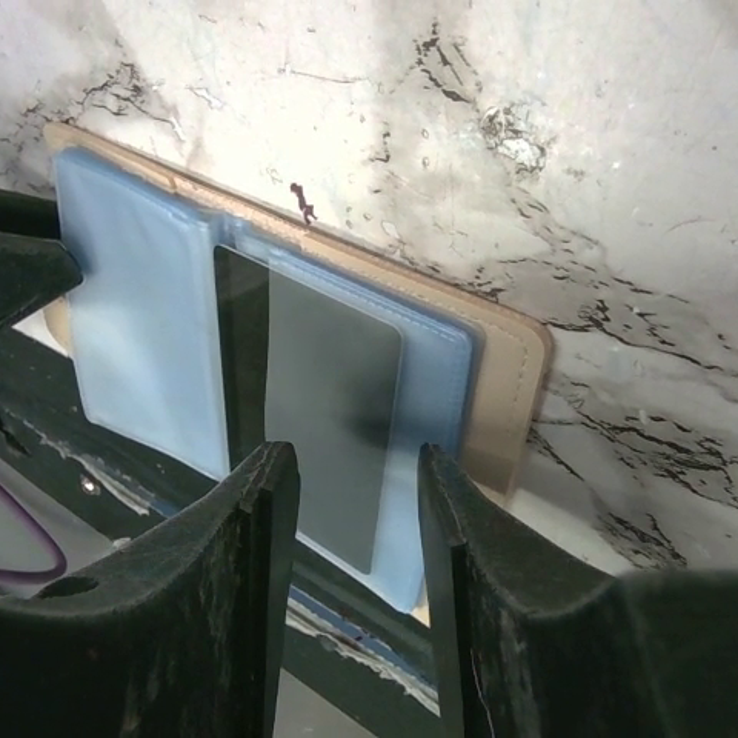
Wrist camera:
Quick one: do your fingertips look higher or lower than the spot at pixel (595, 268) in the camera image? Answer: lower
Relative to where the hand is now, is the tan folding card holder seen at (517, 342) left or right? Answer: right
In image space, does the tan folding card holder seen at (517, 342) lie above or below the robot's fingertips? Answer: above
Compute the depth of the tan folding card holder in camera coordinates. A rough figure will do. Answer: 0.13 m
